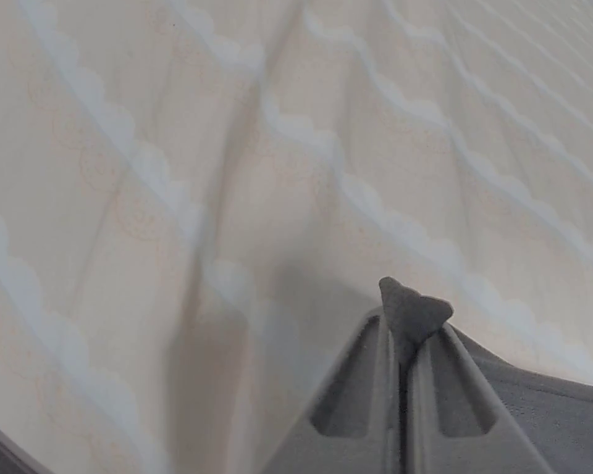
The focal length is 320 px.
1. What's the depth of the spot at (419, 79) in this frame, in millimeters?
189 millimetres
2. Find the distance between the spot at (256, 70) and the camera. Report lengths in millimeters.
166 millimetres
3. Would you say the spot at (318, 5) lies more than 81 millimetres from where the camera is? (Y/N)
Y
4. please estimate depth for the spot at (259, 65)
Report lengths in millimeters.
167 millimetres
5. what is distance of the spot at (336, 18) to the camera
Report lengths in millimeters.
190 millimetres
